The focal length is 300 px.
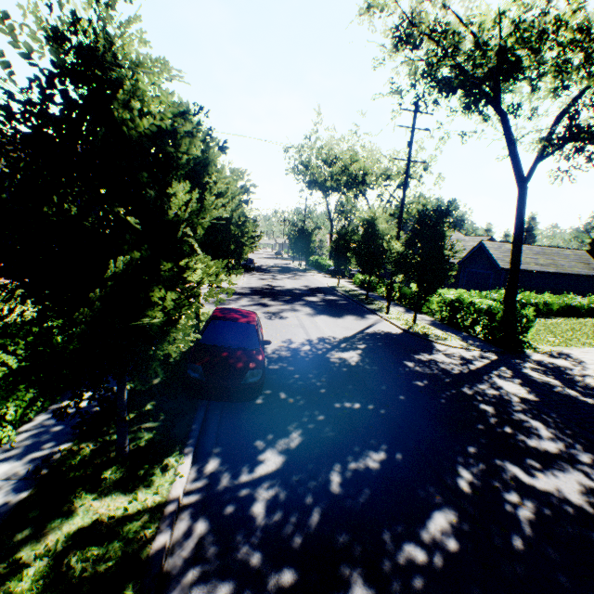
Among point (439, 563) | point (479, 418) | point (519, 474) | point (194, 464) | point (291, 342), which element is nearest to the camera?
point (439, 563)

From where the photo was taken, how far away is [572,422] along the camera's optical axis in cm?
753

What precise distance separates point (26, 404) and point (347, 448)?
6040mm

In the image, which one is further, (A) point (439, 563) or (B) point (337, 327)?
(B) point (337, 327)

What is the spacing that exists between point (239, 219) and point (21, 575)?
9.15 meters

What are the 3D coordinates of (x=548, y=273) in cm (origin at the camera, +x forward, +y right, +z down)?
(2577, 2178, -205)

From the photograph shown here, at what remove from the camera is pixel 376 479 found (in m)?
5.15

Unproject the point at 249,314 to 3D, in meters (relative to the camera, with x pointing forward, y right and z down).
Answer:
(9.38, -1.51, 0.54)

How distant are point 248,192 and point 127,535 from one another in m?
10.5

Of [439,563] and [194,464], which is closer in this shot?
[439,563]

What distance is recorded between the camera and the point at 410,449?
602 cm

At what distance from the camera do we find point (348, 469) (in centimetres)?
534

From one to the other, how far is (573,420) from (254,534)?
845 centimetres

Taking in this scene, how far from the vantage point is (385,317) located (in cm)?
1755

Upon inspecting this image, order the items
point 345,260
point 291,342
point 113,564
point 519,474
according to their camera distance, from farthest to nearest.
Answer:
1. point 345,260
2. point 291,342
3. point 519,474
4. point 113,564

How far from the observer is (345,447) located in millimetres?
5906

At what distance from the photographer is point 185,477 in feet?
15.5

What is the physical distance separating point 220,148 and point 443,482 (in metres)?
11.2

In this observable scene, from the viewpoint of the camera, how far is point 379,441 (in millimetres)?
6199

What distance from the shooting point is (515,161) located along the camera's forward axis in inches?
682

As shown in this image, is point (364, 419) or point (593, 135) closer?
point (364, 419)

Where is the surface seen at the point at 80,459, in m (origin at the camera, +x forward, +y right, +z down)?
(4.84, -3.53, 2.65)

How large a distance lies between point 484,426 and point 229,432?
5.95 meters
